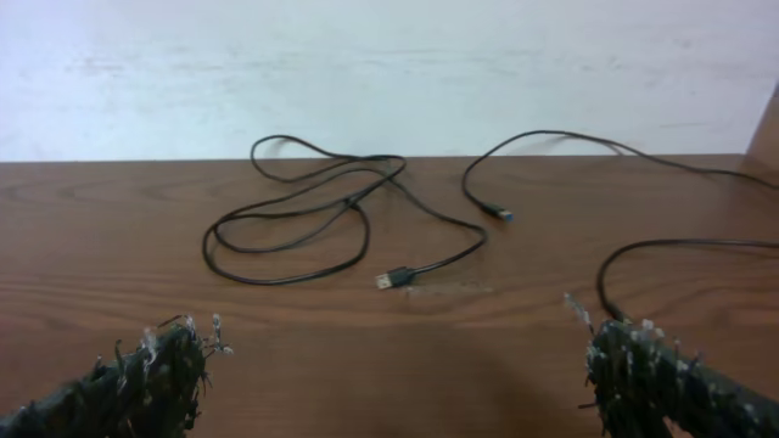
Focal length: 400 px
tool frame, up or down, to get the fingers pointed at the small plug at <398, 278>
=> Down.
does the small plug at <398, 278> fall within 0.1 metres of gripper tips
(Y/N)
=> N.
